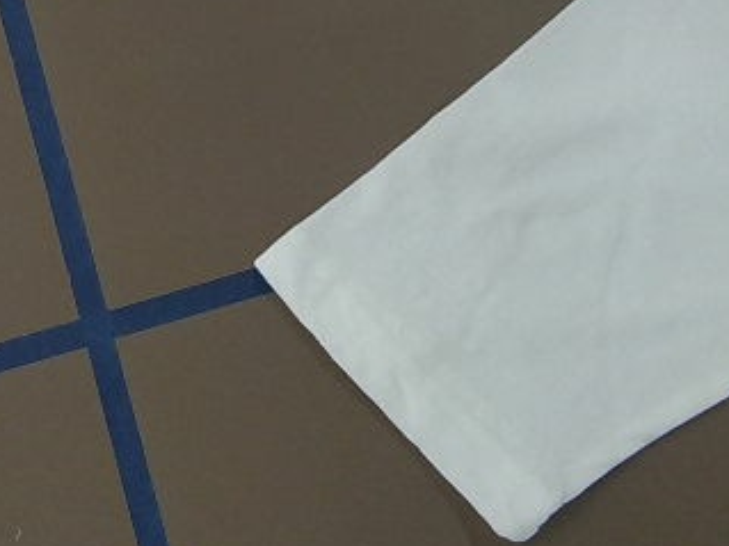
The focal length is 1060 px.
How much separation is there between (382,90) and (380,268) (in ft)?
0.211

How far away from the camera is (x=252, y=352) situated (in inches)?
14.53

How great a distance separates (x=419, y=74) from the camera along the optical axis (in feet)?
1.253

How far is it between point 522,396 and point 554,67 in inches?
4.62

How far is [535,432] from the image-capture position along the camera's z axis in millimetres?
372

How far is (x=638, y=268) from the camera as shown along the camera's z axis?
0.380 metres

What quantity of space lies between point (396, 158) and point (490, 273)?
0.052m

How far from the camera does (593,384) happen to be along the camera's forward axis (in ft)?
1.232

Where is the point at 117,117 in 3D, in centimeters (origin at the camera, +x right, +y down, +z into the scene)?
(-8.8, -5.5, 37.2)

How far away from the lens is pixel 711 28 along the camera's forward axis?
1.281ft

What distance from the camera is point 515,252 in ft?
1.240

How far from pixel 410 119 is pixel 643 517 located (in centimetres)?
15.7

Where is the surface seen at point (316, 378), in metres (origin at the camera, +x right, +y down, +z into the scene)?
(-0.017, 0.036, 0.370)

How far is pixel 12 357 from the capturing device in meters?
0.363

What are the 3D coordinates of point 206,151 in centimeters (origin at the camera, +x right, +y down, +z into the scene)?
(-5.6, -4.3, 37.4)

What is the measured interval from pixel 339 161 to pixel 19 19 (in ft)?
0.418

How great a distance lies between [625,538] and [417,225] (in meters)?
0.125

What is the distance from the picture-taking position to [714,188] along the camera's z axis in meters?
0.385

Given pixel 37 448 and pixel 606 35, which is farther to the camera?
pixel 606 35
